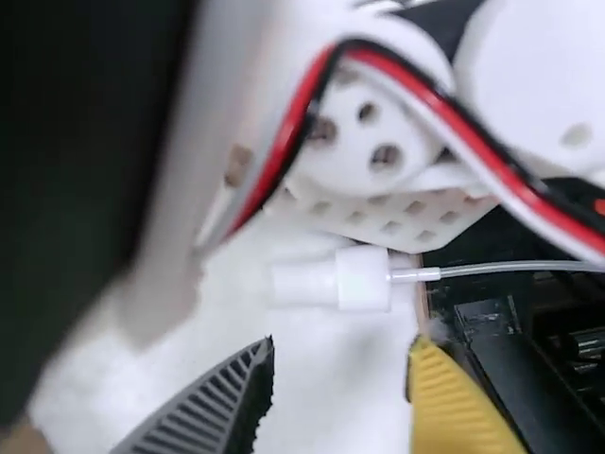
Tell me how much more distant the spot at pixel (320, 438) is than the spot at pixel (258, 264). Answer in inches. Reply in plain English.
The gap is 1.9 in.
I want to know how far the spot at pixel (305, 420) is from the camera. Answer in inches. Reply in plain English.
Somewhere near 8.0 in.
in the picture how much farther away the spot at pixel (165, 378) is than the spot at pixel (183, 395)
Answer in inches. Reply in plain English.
Something like 3.8 in.
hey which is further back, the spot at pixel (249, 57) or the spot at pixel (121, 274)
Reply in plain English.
Farther: the spot at pixel (121, 274)
